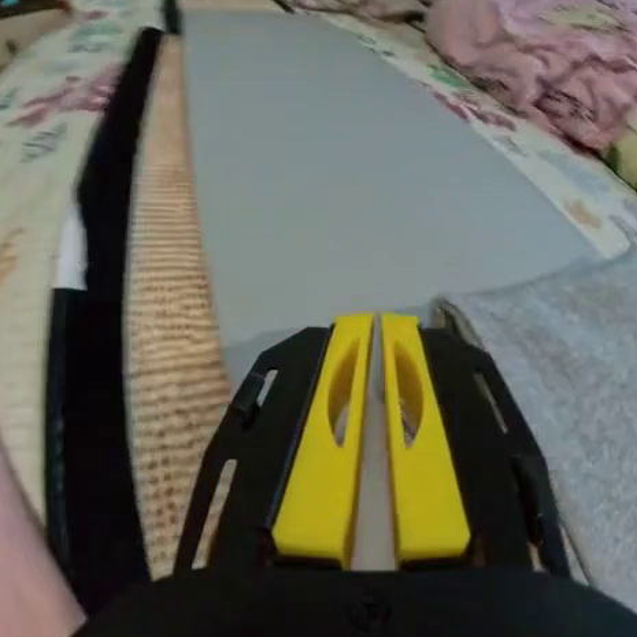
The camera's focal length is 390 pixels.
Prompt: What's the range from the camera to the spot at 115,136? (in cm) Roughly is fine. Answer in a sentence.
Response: The depth of the spot at 115,136 is 41 cm.

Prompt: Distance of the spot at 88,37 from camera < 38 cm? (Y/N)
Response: N.

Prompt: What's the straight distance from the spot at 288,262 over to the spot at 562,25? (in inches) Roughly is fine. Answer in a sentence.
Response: The estimated distance from the spot at 562,25 to the spot at 288,262 is 48 in.

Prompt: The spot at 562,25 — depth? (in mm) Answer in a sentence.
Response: Relative to the camera, the spot at 562,25 sits at a depth of 799 mm.

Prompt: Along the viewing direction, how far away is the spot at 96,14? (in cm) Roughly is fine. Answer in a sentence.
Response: The distance between the lens and the spot at 96,14 is 92 cm.

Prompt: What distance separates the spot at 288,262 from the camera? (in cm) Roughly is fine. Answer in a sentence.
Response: The spot at 288,262 is at a depth of 31 cm.

